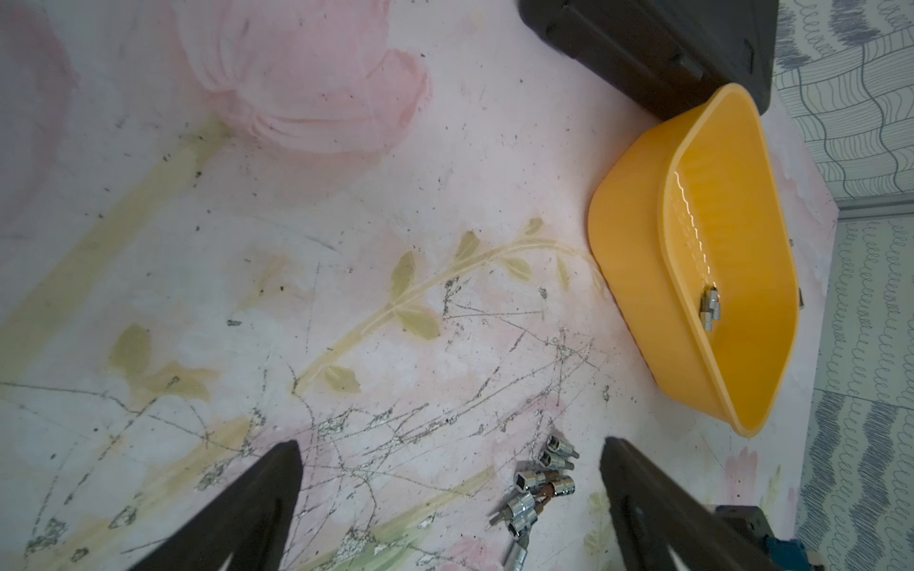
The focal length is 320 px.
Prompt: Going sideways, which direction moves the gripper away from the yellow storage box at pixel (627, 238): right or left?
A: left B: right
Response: A: left

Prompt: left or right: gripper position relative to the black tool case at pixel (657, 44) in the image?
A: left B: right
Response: A: left

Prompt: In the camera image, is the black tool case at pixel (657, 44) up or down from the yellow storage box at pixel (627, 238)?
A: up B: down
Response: A: up

